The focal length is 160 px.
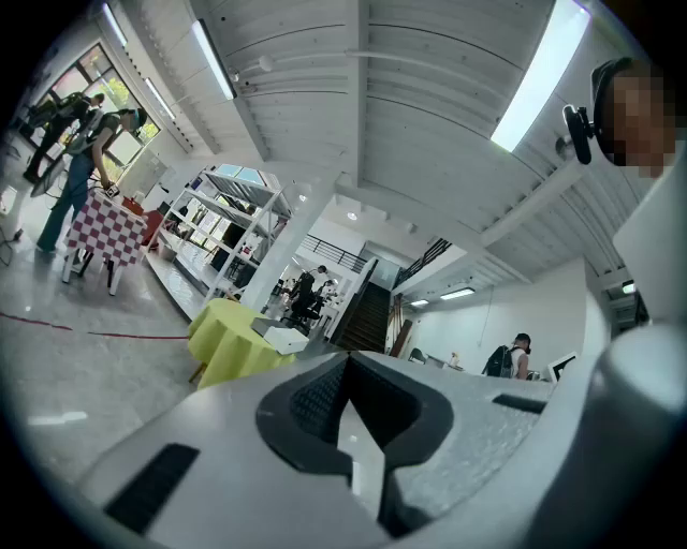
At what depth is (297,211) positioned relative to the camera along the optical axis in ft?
7.000

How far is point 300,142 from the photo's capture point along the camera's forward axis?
2.077 m

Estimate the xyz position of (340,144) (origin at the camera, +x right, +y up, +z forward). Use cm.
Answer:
(-6.4, 173.5, 187.3)

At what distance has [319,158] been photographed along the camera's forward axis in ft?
7.451

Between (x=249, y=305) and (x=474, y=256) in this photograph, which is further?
(x=474, y=256)

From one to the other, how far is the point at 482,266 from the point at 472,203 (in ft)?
4.965

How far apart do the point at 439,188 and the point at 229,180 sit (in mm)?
2964

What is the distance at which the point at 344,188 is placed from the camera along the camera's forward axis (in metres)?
2.329

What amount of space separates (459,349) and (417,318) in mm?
2256

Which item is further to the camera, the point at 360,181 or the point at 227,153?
the point at 227,153

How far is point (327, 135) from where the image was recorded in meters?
1.807

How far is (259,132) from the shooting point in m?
2.086

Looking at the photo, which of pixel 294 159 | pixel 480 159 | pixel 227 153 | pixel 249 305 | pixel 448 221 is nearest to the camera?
pixel 480 159

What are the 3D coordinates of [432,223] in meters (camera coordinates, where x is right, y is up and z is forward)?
(1.227, 0.681, 2.094)

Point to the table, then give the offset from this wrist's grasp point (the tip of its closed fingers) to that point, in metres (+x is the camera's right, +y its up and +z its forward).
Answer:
(228, 341), offset (-0.544, -0.268, 0.503)

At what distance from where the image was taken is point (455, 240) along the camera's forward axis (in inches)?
83.10

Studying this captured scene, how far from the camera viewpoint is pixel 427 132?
1230mm

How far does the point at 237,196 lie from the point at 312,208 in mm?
1554
